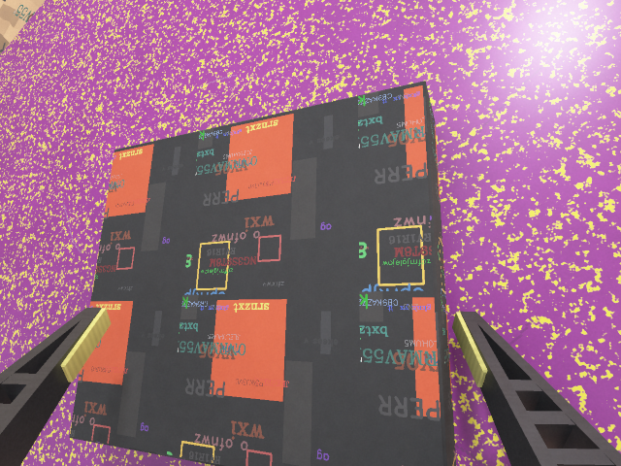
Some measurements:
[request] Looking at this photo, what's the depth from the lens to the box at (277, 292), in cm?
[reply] Depth: 11.5 centimeters.
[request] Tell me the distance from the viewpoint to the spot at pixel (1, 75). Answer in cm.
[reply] 27.0 centimeters from the camera.
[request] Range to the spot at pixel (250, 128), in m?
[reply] It's roughly 0.134 meters from the lens.
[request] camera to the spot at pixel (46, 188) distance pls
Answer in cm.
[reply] 21.8 centimeters or so.
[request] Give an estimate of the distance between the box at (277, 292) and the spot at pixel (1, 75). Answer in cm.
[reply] approx 28.6 centimeters
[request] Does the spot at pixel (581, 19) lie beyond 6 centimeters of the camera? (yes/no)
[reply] Yes
